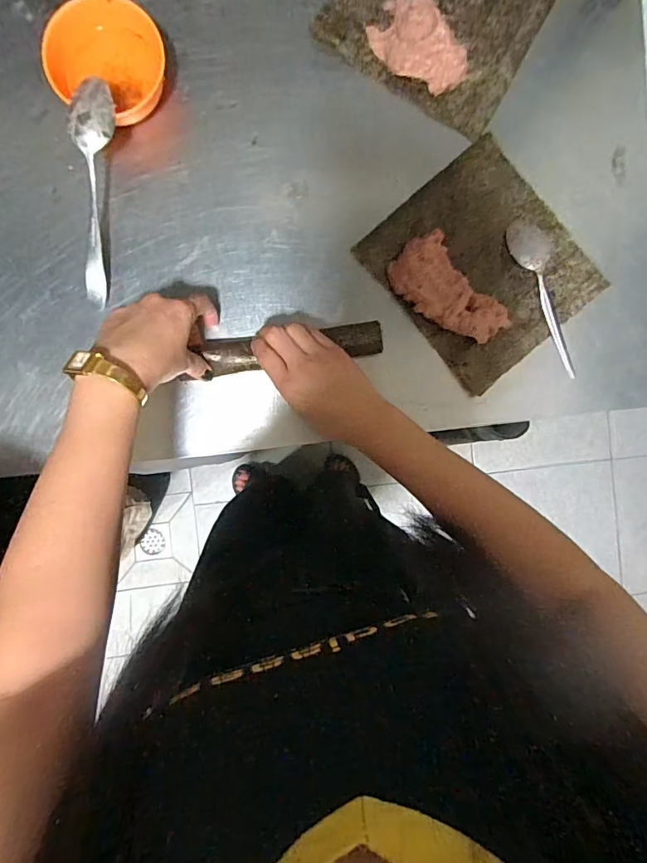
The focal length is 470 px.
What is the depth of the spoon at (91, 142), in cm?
44.4
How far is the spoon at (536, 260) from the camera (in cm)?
48.4
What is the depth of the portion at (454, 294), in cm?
47.6
